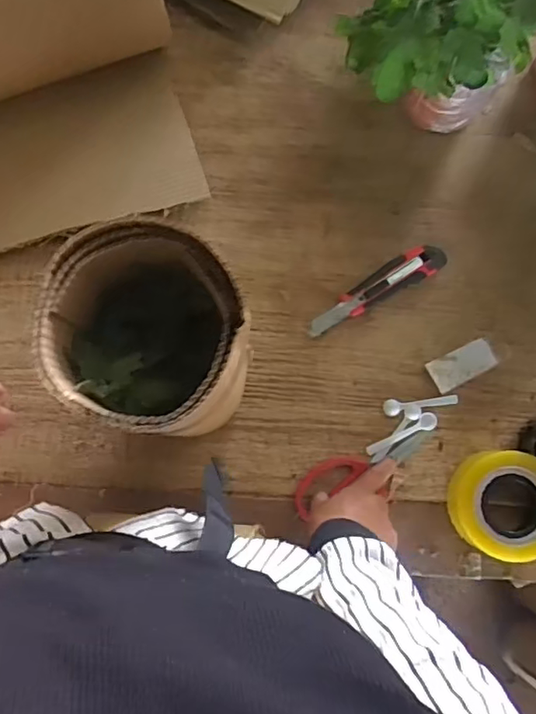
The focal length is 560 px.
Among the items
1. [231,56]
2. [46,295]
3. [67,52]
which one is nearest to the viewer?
[46,295]

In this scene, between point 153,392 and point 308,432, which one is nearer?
point 153,392

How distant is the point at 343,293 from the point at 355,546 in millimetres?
311

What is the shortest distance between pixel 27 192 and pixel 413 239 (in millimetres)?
489

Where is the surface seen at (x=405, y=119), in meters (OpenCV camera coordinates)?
(0.177, -0.306, 0.725)

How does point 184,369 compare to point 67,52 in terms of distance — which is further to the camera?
point 67,52

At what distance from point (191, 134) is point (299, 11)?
0.683 feet

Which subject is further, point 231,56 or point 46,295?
point 231,56

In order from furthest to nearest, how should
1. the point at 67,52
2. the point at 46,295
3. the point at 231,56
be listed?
1. the point at 231,56
2. the point at 67,52
3. the point at 46,295

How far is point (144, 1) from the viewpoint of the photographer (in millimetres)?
631

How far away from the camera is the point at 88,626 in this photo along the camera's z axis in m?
0.22

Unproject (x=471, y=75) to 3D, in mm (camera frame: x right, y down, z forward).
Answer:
(202, -280, 561)

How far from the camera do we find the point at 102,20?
634mm

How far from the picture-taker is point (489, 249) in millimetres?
692

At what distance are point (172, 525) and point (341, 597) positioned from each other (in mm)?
156

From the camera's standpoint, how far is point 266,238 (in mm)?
709

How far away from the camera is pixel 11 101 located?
709 mm

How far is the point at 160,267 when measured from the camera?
430 millimetres

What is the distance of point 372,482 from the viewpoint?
632mm

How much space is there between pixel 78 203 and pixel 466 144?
49.7 cm

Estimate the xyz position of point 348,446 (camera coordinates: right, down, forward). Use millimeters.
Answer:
(99, 110, 693)

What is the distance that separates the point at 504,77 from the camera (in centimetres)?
62.8

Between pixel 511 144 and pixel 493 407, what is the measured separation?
330 millimetres
